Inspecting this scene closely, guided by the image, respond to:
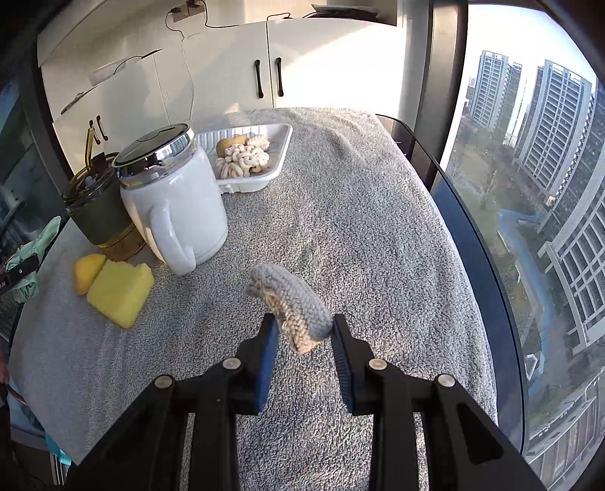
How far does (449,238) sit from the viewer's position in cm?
22.2

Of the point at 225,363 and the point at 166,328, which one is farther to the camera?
the point at 166,328

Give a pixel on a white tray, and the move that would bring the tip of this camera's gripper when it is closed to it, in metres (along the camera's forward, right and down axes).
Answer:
(280,151), offset (0.153, -0.032, -0.183)

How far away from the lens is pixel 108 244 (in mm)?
185

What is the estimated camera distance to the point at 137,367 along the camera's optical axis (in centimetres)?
14.4

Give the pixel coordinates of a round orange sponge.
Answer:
[87,270]

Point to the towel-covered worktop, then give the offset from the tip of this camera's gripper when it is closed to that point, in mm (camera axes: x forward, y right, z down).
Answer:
(359, 227), offset (102, 56, -72)

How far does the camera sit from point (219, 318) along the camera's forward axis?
6.83 inches

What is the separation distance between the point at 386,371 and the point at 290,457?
0.339 ft

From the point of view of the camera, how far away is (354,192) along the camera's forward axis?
269mm

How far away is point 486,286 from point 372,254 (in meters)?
0.134

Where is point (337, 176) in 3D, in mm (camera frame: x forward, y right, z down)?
(290, 44, -113)

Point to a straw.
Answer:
(89,147)

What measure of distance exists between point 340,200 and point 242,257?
5.01 inches

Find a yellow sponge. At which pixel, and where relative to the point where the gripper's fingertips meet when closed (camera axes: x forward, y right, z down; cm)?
(121, 295), offset (3.0, -16.4, -0.7)

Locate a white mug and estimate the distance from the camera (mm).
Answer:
[178, 212], 158 mm

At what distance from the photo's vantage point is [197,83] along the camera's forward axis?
1.659 feet

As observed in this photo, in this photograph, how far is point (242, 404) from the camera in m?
0.064

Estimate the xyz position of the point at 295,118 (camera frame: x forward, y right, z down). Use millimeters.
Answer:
(453, -18, -325)

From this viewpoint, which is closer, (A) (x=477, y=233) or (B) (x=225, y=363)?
(B) (x=225, y=363)

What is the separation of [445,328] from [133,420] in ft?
0.670

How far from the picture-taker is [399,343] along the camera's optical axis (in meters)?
0.156
